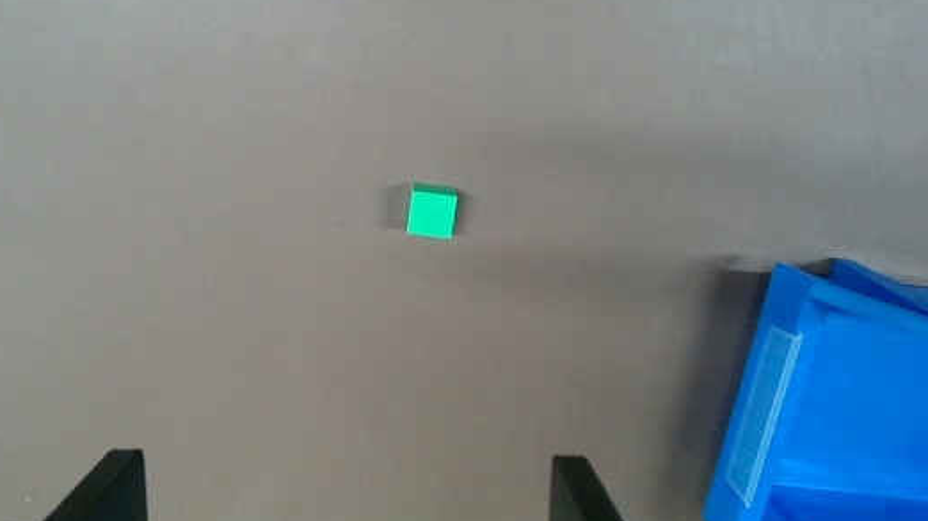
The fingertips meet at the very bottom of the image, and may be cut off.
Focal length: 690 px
> Vertically, in the tool's frame, how far is it from the tool tip's line to the small bright green cube, in cm? Round it.
up 6
> How far does the hand need to go straight ahead to be even with the small bright green cube, in cm? Round it. Leave out the unit.
38
> If the gripper were to line up with the small bright green cube, would it shift left or right?
right
